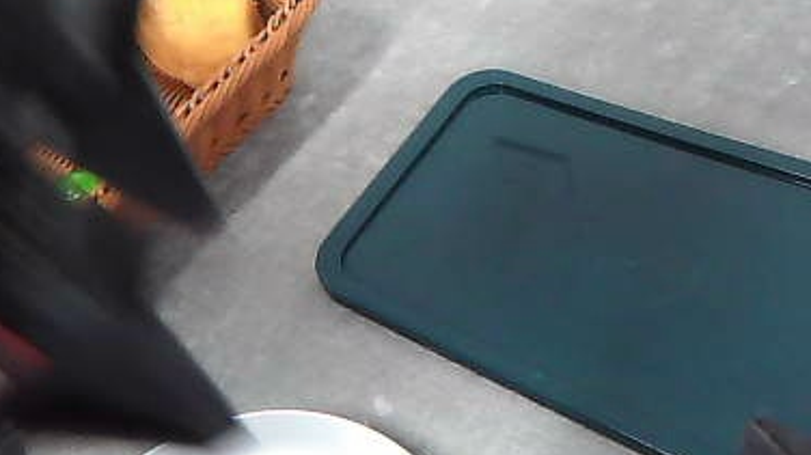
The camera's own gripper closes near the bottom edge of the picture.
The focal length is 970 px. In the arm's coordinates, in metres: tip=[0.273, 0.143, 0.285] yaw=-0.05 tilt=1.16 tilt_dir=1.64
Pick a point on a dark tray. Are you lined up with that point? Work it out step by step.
Dark tray: at (667, 277)
Where the gripper would land if it went straight down: below the image
Gap right in the image ≈ 0.069 m
Gap up in the image ≈ 0.214 m
Image right, in the arm's axes = (cos(yaw), sin(yaw)) = (cos(-0.05), sin(-0.05)) = (0.999, -0.050)
Image up, in the arm's axes = (-sin(yaw), cos(yaw)) = (0.050, 0.999)
Move = gap right * image right + gap up * image up = 0.069 * (0.999, -0.050) + 0.214 * (0.050, 0.999) = (0.080, 0.210) m
Target = tip + move = (0.273, 0.143) + (0.080, 0.210) = (0.353, 0.353) m
Length of the move = sqrt(0.080^2 + 0.210^2) = 0.225 m
Lined up (within 0.02 m)? 0.225 >= 0.02, so no
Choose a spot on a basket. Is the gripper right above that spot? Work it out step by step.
Basket: at (268, 61)
Where the gripper would land if it went straight down: below the image
Gap right in the image ≈ -0.102 m
Gap up in the image ≈ 0.333 m
Image right, in the arm's axes = (cos(yaw), sin(yaw)) = (cos(-0.05), sin(-0.05)) = (0.999, -0.050)
Image up, in the arm's axes = (-sin(yaw), cos(yaw)) = (0.050, 0.999)
Move = gap right * image right + gap up * image up = -0.102 * (0.999, -0.050) + 0.333 * (0.050, 0.999) = (-0.085, 0.338) m
Target = tip + move = (0.273, 0.143) + (-0.085, 0.338) = (0.188, 0.481) m
Length of the move = sqrt((-0.085)^2 + 0.338^2) = 0.349 m
Lined up (within 0.02 m)? 0.349 >= 0.02, so no
